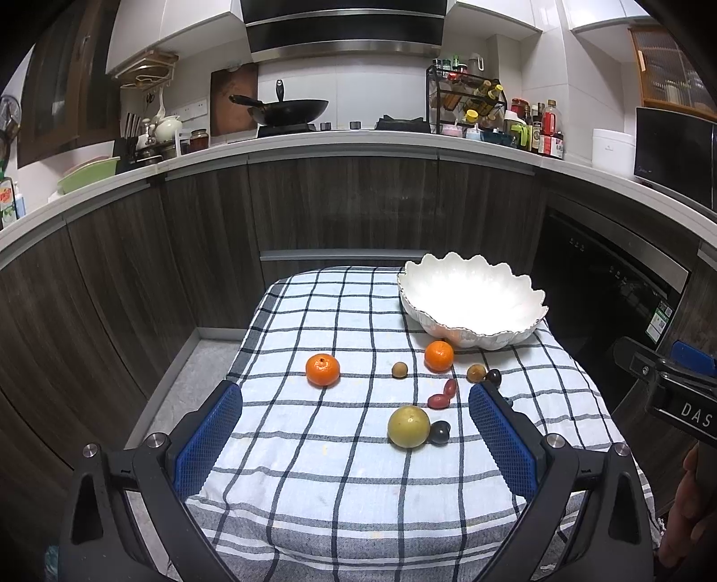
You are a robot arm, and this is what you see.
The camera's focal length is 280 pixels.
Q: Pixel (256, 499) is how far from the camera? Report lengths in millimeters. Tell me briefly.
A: 220 mm or so.
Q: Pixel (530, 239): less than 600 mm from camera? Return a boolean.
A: false
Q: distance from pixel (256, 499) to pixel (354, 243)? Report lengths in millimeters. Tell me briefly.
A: Close to 790 mm.
